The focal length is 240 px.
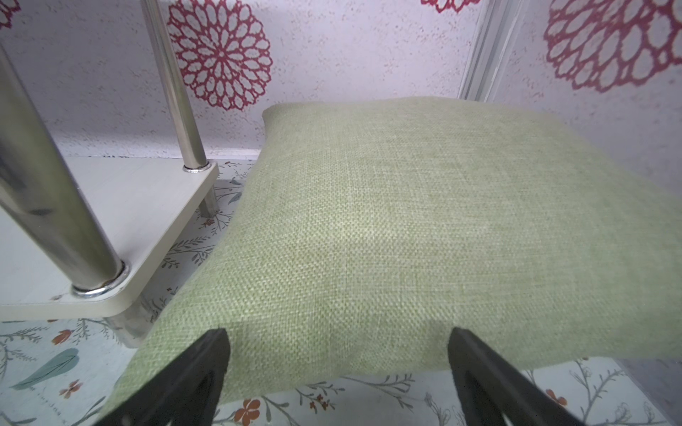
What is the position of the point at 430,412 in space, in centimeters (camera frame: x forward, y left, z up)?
(16.9, -6.6, -13.4)

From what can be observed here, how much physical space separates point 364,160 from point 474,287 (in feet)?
0.316

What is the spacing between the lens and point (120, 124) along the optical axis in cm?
45.4

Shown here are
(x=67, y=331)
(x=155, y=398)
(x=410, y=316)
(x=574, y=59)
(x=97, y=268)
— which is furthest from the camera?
(x=574, y=59)

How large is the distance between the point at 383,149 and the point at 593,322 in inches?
5.96

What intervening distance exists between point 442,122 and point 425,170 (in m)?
0.086

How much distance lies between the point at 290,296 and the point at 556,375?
0.228 metres

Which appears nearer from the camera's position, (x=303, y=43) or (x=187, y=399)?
(x=187, y=399)

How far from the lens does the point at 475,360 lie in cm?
8.0

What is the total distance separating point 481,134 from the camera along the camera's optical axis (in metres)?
0.203

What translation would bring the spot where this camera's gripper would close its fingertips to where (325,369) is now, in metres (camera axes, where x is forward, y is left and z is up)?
(0.021, 0.007, -0.022)

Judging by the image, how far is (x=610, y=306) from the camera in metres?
0.128

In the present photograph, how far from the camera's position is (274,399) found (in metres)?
0.168

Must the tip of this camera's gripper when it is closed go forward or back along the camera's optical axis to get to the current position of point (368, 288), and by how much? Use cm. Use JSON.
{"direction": "forward", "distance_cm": 2.0}

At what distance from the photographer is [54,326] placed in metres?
0.200

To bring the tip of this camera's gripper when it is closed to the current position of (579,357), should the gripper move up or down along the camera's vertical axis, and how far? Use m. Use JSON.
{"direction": "down", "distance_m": 0.031}

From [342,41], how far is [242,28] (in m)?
0.169

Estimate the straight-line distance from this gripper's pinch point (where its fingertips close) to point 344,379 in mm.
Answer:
111

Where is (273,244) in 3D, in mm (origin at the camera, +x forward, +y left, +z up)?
(133, 36, -18)

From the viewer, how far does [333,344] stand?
114mm

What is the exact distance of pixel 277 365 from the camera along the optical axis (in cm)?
10.9

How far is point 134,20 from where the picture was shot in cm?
37.7

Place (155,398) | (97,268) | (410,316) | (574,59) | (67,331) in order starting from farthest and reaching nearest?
(574,59), (67,331), (97,268), (410,316), (155,398)

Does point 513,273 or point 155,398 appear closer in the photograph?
point 155,398

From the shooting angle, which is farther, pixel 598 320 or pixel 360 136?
pixel 360 136

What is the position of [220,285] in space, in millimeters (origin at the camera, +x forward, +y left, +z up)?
(122, 60, -36)

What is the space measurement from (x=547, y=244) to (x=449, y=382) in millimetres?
121
